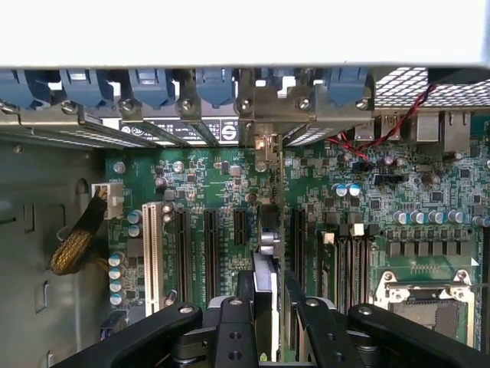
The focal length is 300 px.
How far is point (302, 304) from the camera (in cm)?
10.7
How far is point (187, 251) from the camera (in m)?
0.214
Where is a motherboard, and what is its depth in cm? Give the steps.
Position in the image: (383, 231)
Edge pixels: (109, 243), (483, 232)
Apparent size = √((483 − 109)² + (243 − 232)²) = 374 px
Actual size ≈ 27.3 cm
Distance = focal length × actual size ÷ apparent size = 300 × 27.3 ÷ 374 = 21.9 cm
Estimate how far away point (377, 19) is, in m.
0.063
